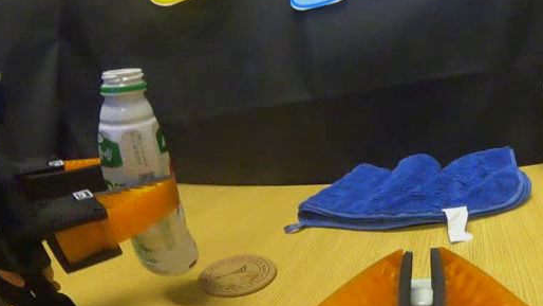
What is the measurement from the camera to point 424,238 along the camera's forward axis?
0.326 metres

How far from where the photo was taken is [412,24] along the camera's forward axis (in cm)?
53.0

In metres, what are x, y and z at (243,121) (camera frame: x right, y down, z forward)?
(-0.062, -0.075, 0.743)

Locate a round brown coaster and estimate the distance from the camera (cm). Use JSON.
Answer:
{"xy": [238, 273], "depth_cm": 34.4}

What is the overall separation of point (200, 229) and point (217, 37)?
1.549ft

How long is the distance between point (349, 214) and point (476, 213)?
15.0 cm

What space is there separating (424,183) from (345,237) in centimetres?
12.8

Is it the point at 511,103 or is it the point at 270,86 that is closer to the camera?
the point at 511,103

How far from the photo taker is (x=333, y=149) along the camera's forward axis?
0.656m

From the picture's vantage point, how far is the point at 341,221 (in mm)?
410

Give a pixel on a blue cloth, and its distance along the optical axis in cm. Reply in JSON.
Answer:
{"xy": [414, 187], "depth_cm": 39.6}

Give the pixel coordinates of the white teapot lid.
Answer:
(419, 295)

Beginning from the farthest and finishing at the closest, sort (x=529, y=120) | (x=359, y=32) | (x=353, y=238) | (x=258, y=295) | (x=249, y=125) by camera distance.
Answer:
(x=249, y=125)
(x=359, y=32)
(x=529, y=120)
(x=353, y=238)
(x=258, y=295)

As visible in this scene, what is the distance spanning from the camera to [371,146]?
2.028 feet

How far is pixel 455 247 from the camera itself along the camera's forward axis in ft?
0.950

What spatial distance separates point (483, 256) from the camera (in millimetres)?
256

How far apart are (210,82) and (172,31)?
0.659ft

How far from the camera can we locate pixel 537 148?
0.471 m

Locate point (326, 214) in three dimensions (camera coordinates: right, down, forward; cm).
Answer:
(6.6, 8.7, 42.1)

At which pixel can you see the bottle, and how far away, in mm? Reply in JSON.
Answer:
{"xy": [133, 150], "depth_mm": 245}
